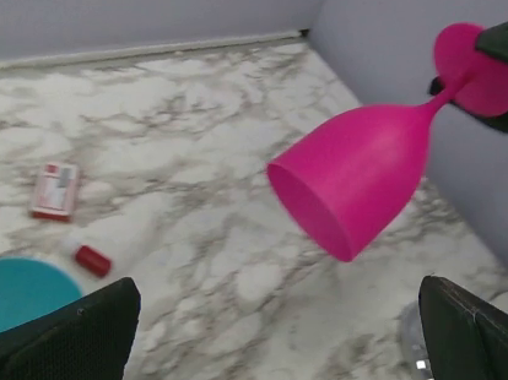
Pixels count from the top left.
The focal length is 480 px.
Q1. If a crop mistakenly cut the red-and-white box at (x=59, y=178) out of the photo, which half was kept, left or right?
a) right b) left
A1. a

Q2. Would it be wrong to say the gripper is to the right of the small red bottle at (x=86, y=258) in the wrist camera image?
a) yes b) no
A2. b

